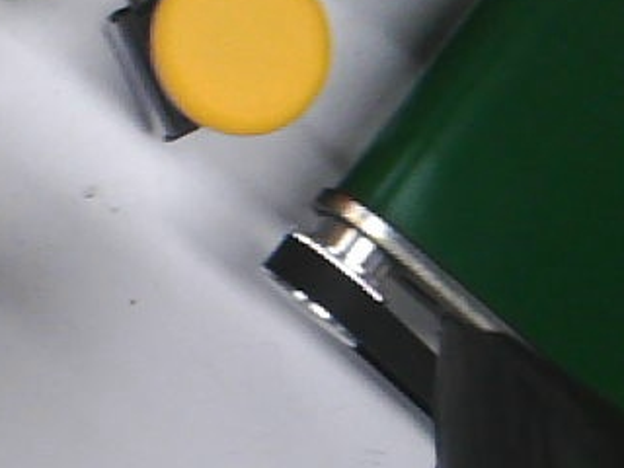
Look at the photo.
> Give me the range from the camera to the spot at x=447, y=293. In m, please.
Roughly 0.223 m.
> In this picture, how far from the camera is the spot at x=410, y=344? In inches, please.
Roughly 8.9 in.
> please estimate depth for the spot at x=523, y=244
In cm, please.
Roughly 22.9 cm.
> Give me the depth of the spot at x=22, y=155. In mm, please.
Roughly 254 mm.
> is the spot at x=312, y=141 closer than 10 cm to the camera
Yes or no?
No.
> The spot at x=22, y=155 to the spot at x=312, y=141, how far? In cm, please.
Roughly 8.4 cm.
